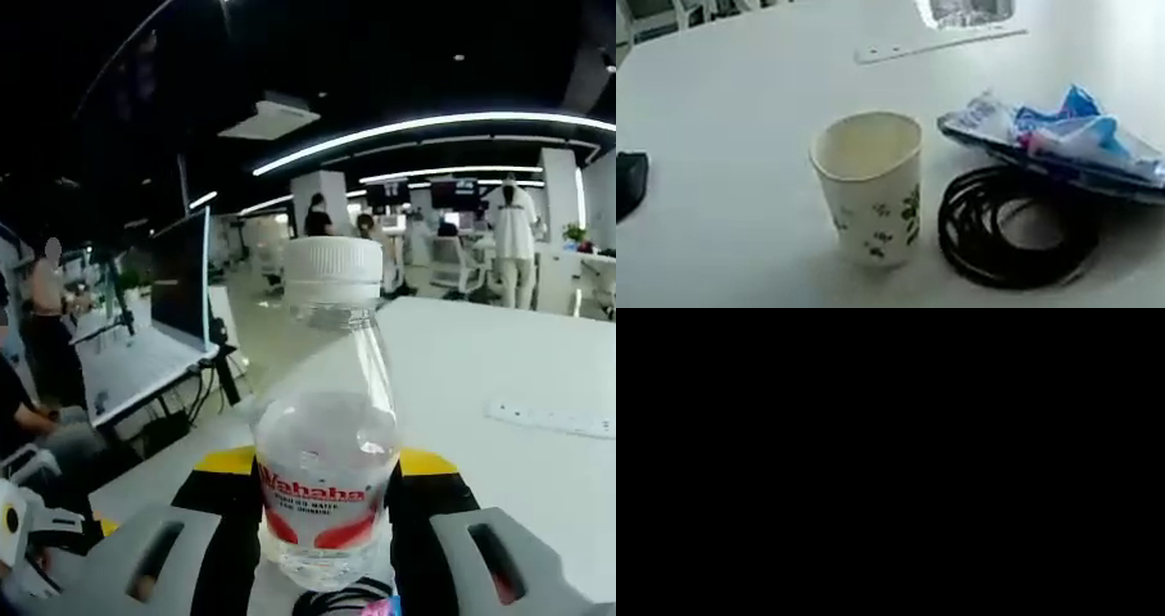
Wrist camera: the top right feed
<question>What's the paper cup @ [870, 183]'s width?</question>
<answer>Around 5.4 cm.</answer>
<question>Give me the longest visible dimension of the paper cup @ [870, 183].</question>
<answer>Around 9.6 cm.</answer>
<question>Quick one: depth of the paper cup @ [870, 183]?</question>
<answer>Around 22.1 cm.</answer>
